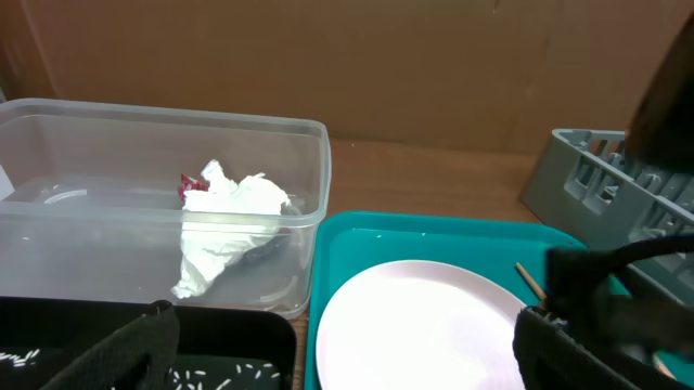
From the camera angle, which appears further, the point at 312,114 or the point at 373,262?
the point at 312,114

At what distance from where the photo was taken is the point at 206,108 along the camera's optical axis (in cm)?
59.3

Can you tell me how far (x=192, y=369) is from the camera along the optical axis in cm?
24.0

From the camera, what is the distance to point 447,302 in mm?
308

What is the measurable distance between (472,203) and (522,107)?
23.4 cm

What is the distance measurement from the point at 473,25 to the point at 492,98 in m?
0.123

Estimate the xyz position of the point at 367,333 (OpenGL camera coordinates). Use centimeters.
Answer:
(1.5, -10.7, -27.5)

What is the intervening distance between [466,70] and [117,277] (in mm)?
539

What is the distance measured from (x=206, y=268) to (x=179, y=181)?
0.543ft

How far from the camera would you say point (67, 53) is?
0.547 meters

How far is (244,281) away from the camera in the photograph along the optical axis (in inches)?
11.96

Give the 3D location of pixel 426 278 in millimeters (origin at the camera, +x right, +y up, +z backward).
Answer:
(72, -76, -321)

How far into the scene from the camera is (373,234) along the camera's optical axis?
1.284ft

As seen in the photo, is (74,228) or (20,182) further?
(20,182)

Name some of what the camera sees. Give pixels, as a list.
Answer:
- tub (164, 206)

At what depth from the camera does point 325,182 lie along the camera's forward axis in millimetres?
272

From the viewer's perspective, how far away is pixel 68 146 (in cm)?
37.3

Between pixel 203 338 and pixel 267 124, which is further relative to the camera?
pixel 267 124
